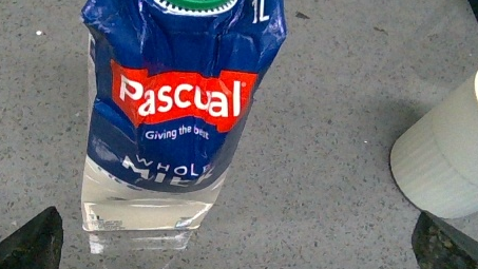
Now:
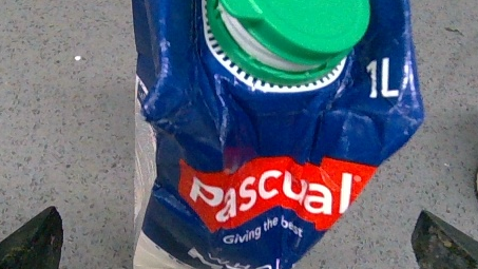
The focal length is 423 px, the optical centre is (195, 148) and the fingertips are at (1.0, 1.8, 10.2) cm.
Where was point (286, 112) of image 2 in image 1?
[192, 32]
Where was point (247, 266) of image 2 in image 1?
[167, 166]
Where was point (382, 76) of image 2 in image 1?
[260, 7]
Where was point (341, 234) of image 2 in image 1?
[271, 196]
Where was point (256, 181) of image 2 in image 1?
[172, 91]
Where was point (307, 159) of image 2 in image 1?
[210, 74]
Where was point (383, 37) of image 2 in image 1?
out of view
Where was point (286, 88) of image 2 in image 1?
[191, 11]
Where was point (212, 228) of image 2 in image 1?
[136, 122]
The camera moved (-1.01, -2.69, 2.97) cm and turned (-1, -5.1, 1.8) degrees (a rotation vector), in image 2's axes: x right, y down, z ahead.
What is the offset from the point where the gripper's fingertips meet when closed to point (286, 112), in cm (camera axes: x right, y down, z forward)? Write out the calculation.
In image 1: (192, 32)
Lens distortion: small
Corrected for the turn = (192, 32) rotated by (1, 5.1, -1.8) degrees = (226, 23)
Parallax in y = 23 - 112 = -89 px
Pixels from centre = 23 - 148 = -125 px
Depth = (focal length × move down - pixels from centre × move ahead) / parallax = (423 × (-2.69) - (-125) × 2.97) / (-89) = (-1137.87 - (-371.25)) / (-89) = -766.62 / (-89) = 8.6 cm
Right of the camera = (x - centre x) × depth / focal length = (286 - 195) × 8.6 / 423 = 1.9 cm
Down from the camera = (y - centre y) × depth / focal length = (112 - 148) × 8.6 / 423 = -0.7 cm
From the fingertips = (right, down, depth) - fingertips = (1.9, -0.7, 8.6) - (1.0, 1.8, 10.2) = (0.9, -2.5, -1.6) cm
Is that point where the fingertips would close? no
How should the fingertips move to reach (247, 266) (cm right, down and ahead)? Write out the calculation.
In image 1: (167, 166)
Lens distortion: small
Corrected for the turn = (167, 166) rotated by (1, 5.1, -1.8) degrees = (205, 159)
Parallax in y = 159 - 266 = -107 px
Pixels from centre = 159 - 148 = 11 px
Depth = (focal length × move down - pixels from centre × move ahead) / parallax = (423 × (-2.69) - 11 × 2.97) / (-107) = (-1137.87 - 32.67) / (-107) = -1170.54 / (-107) = 10.9 cm
Right of the camera = (x - centre x) × depth / focal length = (247 - 195) × 10.9 / 423 = 1.3 cm
Down from the camera = (y - centre y) × depth / focal length = (266 - 148) × 10.9 / 423 = 3.0 cm
From the fingertips = (right, down, depth) - fingertips = (1.3, 3.0, 10.9) - (1.0, 1.8, 10.2) = (0.3, 1.2, 0.7) cm
Is that point where the fingertips would close? maybe
